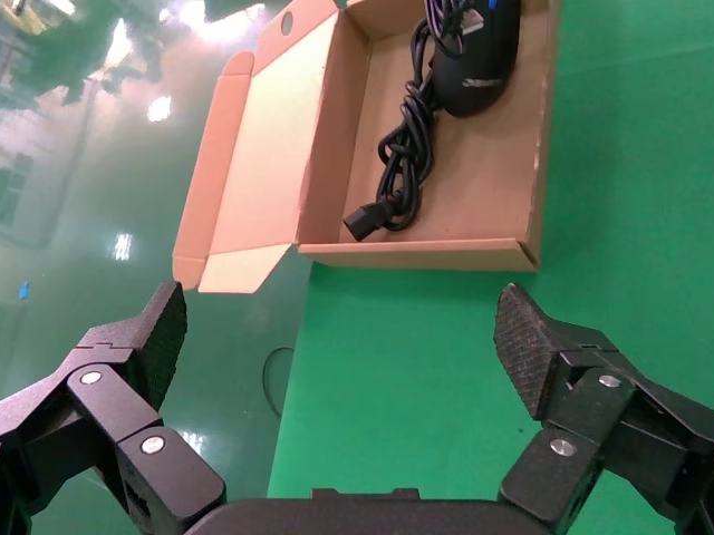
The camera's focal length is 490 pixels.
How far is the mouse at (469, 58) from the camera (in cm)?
38.2
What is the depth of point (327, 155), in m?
0.45
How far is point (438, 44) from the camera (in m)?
0.37
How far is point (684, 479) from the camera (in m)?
0.10
